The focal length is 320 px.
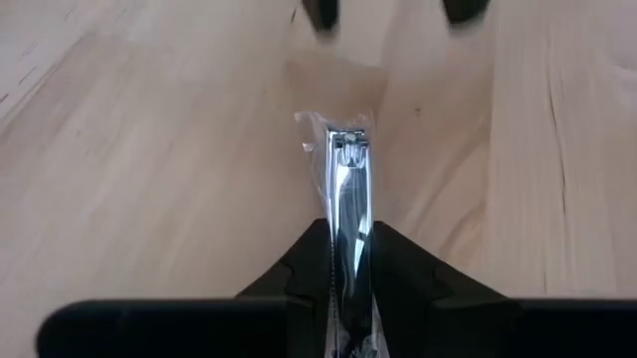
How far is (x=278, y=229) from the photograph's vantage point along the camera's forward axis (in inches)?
3.98

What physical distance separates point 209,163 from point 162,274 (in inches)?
1.49

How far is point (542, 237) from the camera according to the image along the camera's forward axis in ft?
0.33

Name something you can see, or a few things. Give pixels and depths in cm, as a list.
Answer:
- wrapped nail clipper (347, 189): 8.9 cm

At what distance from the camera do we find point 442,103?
11.9 centimetres

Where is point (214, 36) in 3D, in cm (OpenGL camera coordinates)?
(-4.3, 5.9, -13.0)

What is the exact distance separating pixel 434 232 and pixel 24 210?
0.13 m

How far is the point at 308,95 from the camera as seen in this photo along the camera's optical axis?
120 millimetres

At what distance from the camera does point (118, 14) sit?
0.441 feet

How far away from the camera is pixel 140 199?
10.4 cm

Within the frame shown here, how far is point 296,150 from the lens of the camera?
0.11 m

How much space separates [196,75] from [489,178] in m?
0.11

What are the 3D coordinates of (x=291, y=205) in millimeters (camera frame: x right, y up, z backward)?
(-10, -7, -103)

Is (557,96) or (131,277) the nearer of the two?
(131,277)

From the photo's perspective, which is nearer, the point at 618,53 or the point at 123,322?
the point at 123,322

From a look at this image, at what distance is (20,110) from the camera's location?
116mm

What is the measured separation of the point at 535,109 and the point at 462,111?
28mm

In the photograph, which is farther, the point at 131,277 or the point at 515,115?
the point at 515,115
